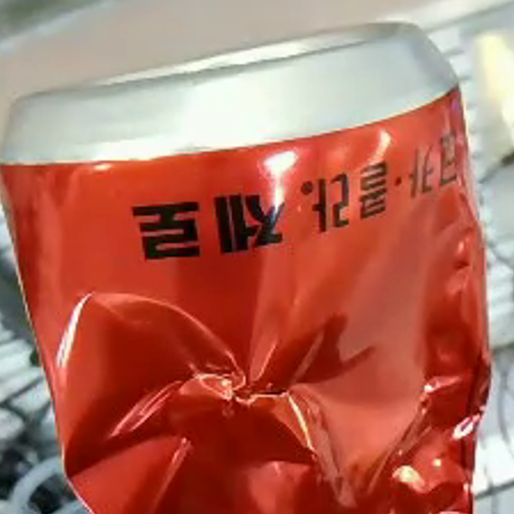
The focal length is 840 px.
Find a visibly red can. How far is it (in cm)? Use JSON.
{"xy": [246, 228], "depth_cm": 8.6}
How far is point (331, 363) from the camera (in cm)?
9.3
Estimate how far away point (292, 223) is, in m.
0.086
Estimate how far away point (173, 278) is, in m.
0.088
